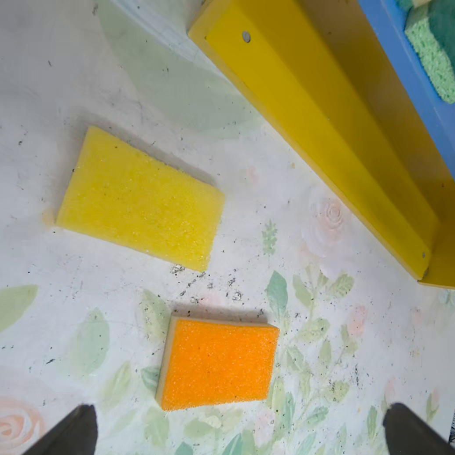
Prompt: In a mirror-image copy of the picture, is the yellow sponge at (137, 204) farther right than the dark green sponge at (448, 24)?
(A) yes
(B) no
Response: (A)

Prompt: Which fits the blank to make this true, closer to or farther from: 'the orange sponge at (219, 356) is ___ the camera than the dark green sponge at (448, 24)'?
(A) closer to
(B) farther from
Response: (B)

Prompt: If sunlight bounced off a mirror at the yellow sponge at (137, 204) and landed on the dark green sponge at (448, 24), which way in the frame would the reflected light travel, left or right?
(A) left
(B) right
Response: (B)

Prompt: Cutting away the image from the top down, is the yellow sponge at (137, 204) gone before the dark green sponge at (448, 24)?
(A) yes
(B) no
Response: (B)

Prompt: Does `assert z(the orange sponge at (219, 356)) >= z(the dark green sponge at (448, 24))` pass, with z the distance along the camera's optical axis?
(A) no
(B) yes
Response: (B)

